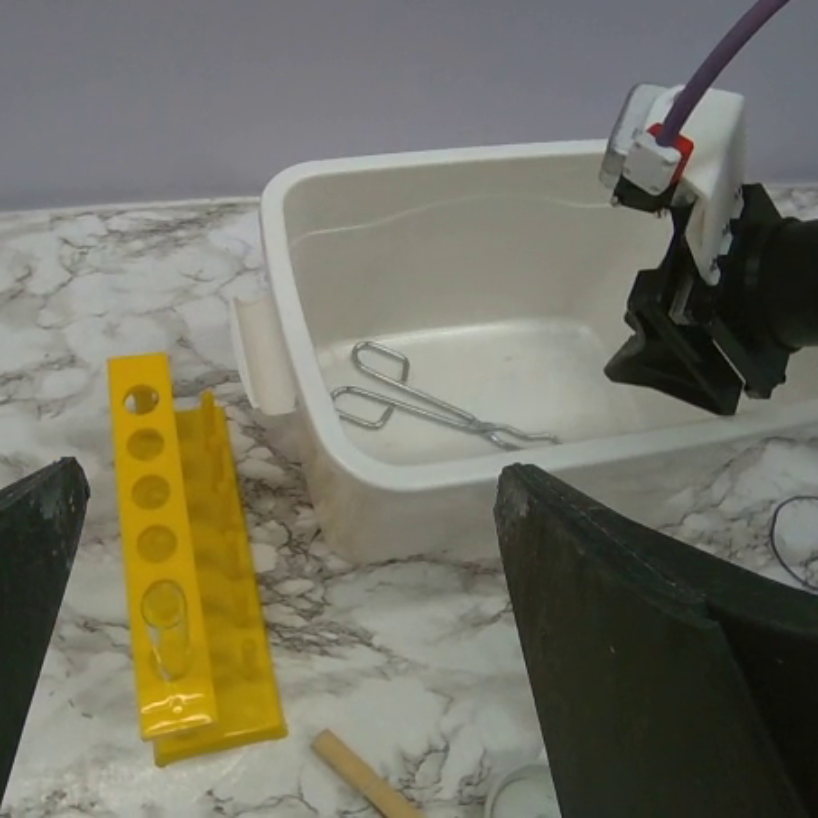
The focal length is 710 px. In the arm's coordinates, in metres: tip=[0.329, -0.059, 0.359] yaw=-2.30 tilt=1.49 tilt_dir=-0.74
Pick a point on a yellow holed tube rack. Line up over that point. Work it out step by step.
Yellow holed tube rack: pixel (203, 672)
Spot straight below the gripper: (252, 745)
Gap right in the image ≈ -0.029 m
Gap up in the image ≈ 0.020 m
Image right, in the arm's axes = (cos(yaw), sin(yaw)) = (cos(-2.30), sin(-2.30)) = (-0.666, -0.746)
Image up, in the arm's axes = (-sin(yaw), cos(yaw)) = (0.746, -0.666)
Move = gap right · image right + gap up · image up = -0.029 · (-0.666, -0.746) + 0.020 · (0.746, -0.666) = (0.034, 0.008) m
Target = tip + move = (0.329, -0.059) + (0.034, 0.008) = (0.363, -0.051) m
Length of the move = √(0.034² + 0.008²) = 0.035 m
Lined up already (within 0.02 m)? 0.035 ≥ 0.02, so no
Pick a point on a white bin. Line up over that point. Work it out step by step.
White bin: pixel (488, 262)
Spot straight below the gripper: (252, 745)
Gap right in the image ≈ 0.162 m
Gap up in the image ≈ 0.329 m
Image right, in the arm's axes = (cos(yaw), sin(yaw)) = (cos(-2.30), sin(-2.30)) = (-0.666, -0.746)
Image up, in the arm's axes = (-sin(yaw), cos(yaw)) = (0.746, -0.666)
Move = gap right · image right + gap up · image up = 0.162 · (-0.666, -0.746) + 0.329 · (0.746, -0.666) = (0.138, -0.340) m
Target = tip + move = (0.329, -0.059) + (0.138, -0.340) = (0.467, -0.399) m
Length of the move = √(0.138² + (-0.340)²) = 0.367 m
Lined up already (within 0.02 m)? 0.367 ≥ 0.02, so no
